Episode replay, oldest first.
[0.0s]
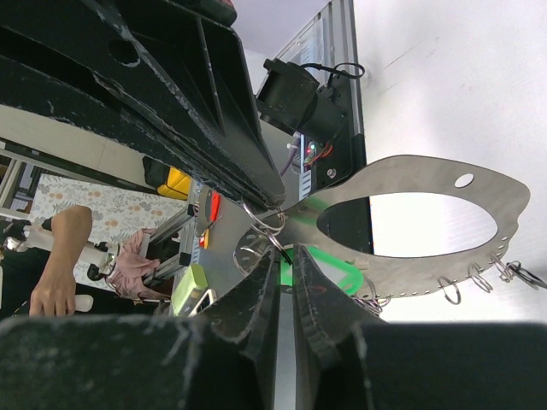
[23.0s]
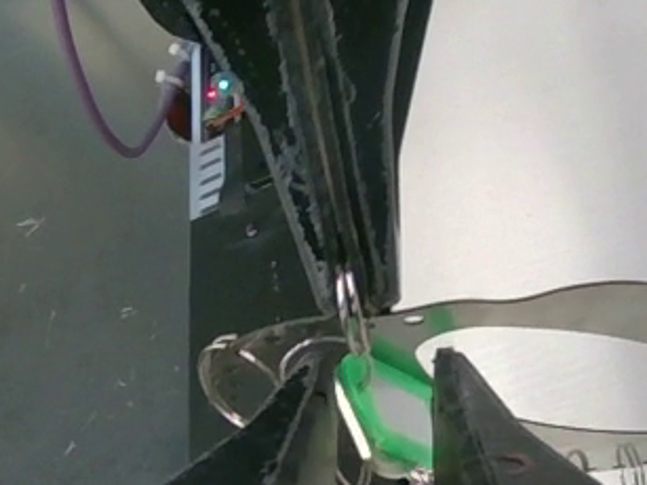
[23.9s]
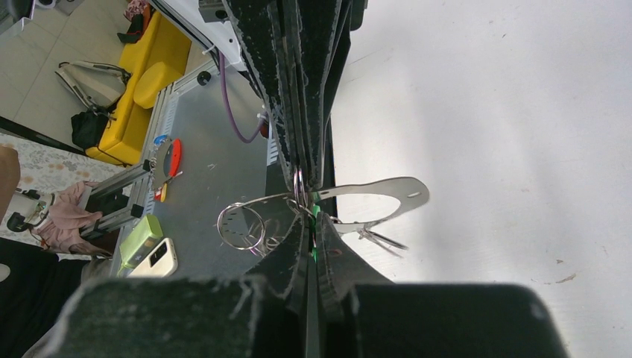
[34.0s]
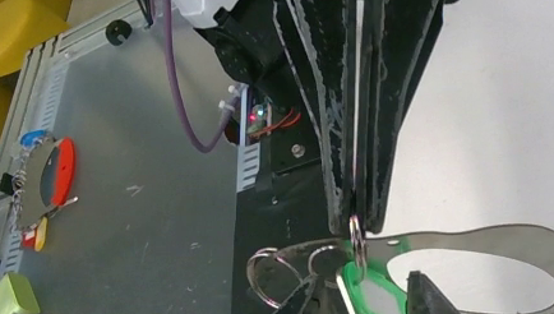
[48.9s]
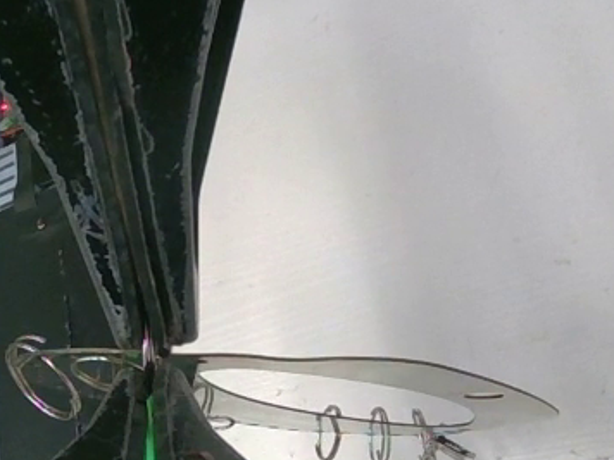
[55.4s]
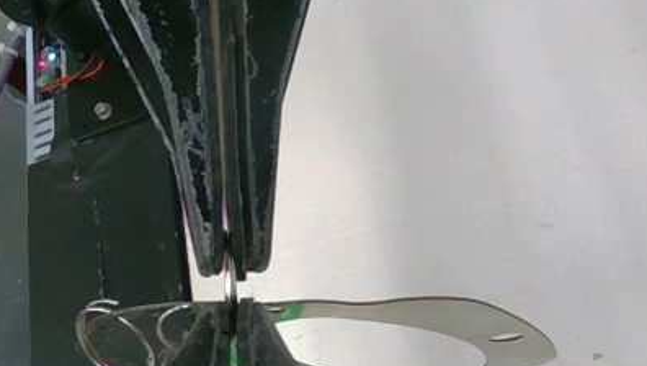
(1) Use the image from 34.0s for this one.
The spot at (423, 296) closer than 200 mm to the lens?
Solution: yes
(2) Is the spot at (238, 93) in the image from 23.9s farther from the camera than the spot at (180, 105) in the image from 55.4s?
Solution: yes
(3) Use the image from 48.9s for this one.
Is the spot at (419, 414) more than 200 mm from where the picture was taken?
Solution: yes
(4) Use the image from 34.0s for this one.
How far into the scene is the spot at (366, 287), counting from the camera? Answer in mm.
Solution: 169
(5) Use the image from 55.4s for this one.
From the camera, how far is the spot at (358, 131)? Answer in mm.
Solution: 484
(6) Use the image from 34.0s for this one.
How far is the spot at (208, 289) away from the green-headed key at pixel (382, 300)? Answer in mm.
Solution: 405
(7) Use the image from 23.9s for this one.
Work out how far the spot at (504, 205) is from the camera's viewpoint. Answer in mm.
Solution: 350
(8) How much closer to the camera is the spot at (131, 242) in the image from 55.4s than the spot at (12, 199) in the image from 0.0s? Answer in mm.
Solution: 1894
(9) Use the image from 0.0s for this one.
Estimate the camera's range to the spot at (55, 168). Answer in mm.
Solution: 2444
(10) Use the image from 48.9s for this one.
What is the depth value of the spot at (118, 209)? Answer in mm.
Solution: 114
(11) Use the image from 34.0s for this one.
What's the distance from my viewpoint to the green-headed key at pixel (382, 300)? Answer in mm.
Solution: 169
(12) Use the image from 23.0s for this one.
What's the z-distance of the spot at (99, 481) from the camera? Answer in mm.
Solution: 545
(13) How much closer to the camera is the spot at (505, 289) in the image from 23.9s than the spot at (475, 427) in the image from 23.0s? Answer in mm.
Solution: 74
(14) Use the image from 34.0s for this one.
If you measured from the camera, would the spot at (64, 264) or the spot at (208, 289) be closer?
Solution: spot at (208, 289)
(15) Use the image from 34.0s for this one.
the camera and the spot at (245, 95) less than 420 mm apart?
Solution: no
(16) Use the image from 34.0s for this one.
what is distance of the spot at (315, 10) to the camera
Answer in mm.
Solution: 133
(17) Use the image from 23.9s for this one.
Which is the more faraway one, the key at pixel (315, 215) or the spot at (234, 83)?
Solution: spot at (234, 83)
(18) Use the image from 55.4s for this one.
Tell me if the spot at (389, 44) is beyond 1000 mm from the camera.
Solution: no
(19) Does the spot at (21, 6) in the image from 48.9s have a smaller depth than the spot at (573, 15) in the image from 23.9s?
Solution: yes
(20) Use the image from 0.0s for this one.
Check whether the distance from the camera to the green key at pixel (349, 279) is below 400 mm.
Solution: yes
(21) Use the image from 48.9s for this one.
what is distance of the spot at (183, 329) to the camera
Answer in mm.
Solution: 132
